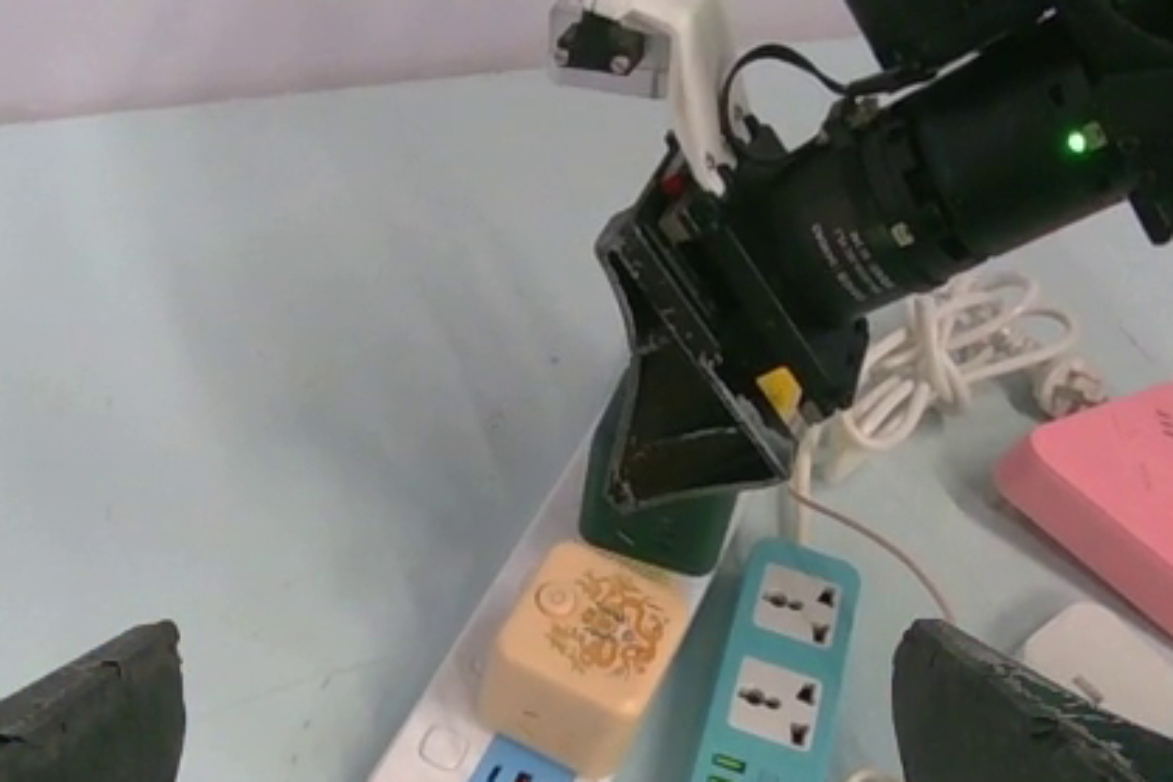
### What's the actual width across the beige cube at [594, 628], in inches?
~2 inches

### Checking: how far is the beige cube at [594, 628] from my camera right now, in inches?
~16 inches

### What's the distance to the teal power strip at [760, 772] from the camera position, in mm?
~458 millimetres

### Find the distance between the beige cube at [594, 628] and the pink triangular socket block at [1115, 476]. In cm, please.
~29 centimetres

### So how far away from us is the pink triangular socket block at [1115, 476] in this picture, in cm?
~56 centimetres

